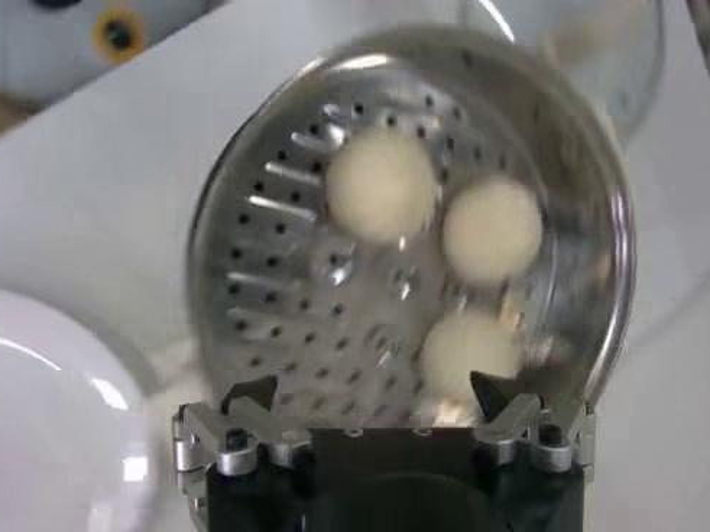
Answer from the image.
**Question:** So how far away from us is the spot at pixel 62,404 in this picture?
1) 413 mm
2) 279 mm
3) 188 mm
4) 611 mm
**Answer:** 1) 413 mm

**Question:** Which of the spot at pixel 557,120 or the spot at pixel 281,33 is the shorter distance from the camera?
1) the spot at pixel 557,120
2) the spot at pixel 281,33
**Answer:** 1) the spot at pixel 557,120

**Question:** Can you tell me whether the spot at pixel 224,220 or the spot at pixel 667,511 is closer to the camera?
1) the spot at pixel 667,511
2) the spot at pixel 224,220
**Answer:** 2) the spot at pixel 224,220

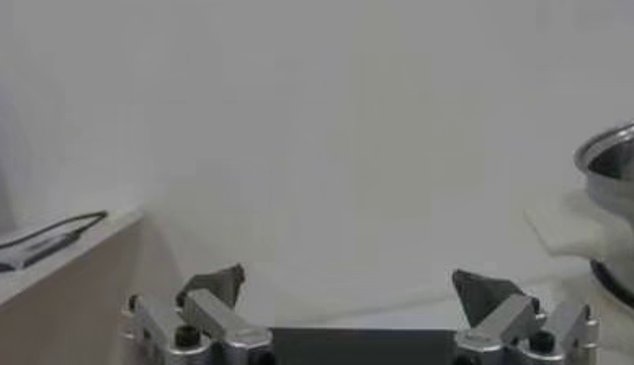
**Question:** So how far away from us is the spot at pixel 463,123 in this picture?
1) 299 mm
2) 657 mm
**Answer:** 2) 657 mm

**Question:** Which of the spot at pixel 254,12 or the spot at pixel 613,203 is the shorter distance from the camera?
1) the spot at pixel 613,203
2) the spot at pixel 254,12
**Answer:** 1) the spot at pixel 613,203

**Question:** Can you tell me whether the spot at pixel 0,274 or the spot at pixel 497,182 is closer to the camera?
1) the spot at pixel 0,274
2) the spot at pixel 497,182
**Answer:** 1) the spot at pixel 0,274

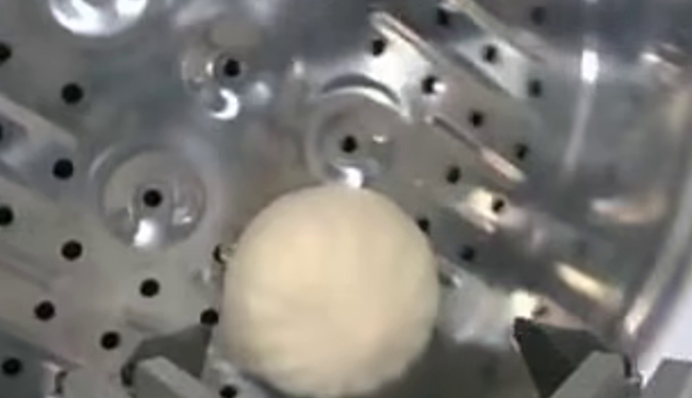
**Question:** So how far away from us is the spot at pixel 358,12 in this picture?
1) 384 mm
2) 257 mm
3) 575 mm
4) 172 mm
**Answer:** 2) 257 mm

